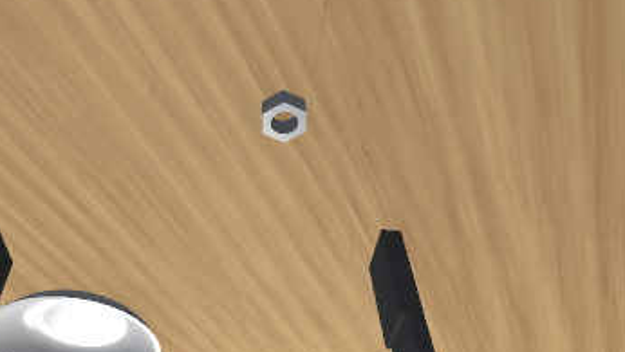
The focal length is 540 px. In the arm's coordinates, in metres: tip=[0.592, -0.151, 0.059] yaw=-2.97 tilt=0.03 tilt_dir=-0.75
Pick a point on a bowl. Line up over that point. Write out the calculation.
Bowl: pixel (73, 340)
Going straight down, the gripper lands at: (208, 93)
Error right in the picture ≈ -0.081 m
Error up in the picture ≈ -0.171 m
Picture right, in the arm's axes = (cos(yaw), sin(yaw)) = (cos(-2.97), sin(-2.97)) = (-0.985, -0.171)
Picture up, in the arm's axes = (-sin(yaw), cos(yaw)) = (0.171, -0.985)
Move = error right × picture right + error up × picture up = -0.081 × (-0.985, -0.171) + (-0.171) × (0.171, -0.985) = (0.051, 0.182) m
Target = tip + move = (0.592, -0.151) + (0.051, 0.182) = (0.643, 0.031) m
Distance to move = √(0.051² + 0.182²) = 0.189 m
Lined up before moving (within 0.02 m)? 0.189 ≥ 0.02, so no
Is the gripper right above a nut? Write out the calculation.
Nut: pixel (288, 125)
Going straight down, the gripper lands at: (208, 93)
Error right in the picture ≈ 0.031 m
Error up in the picture ≈ -0.011 m
Picture right, in the arm's axes = (cos(yaw), sin(yaw)) = (cos(-2.97), sin(-2.97)) = (-0.985, -0.171)
Picture up, in the arm's axes = (-sin(yaw), cos(yaw)) = (0.171, -0.985)
Move = error right × picture right + error up × picture up = 0.031 × (-0.985, -0.171) + (-0.011) × (0.171, -0.985) = (-0.032, 0.006) m
Target = tip + move = (0.592, -0.151) + (-0.032, 0.006) = (0.560, -0.145) m
Distance to move = √((-0.032)² + 0.006²) = 0.033 m
Lined up (within 0.02 m)? 0.033 ≥ 0.02, so no
